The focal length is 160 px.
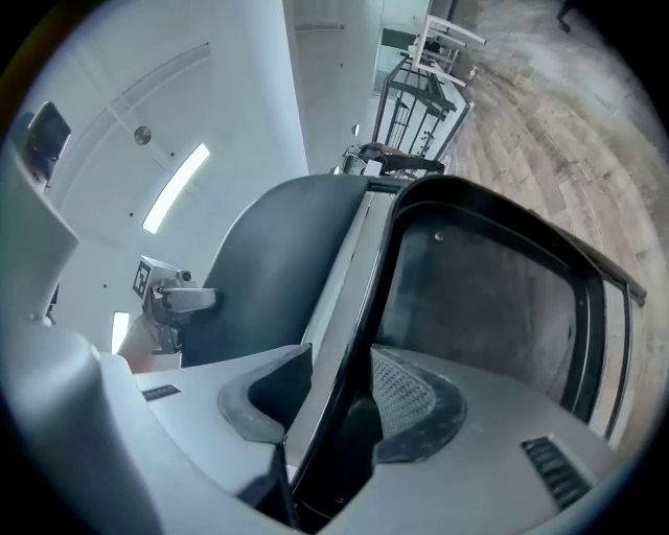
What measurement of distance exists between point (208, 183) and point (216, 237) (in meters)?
1.201

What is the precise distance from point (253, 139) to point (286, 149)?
2.470 feet

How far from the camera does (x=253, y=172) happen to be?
309.0cm

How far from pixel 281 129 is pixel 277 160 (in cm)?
81.4

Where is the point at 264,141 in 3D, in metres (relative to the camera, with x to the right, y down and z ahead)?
(-1.441, -2.458, 2.434)

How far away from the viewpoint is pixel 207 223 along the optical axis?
8.452ft

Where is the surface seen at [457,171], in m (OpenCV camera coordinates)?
(1.198, -0.962, 1.222)

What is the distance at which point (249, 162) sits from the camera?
2804 millimetres

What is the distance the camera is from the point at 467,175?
3.397ft

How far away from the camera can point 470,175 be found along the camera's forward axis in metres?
0.986

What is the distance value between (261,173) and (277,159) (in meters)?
0.653

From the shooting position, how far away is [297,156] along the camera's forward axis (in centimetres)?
263.9

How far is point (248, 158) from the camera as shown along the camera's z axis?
2.689 m

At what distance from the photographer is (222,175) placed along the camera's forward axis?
2.403 m

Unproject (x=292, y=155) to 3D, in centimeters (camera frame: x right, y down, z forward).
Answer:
(-90.8, -218.7, 263.3)

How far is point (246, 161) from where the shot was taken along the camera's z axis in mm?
2739
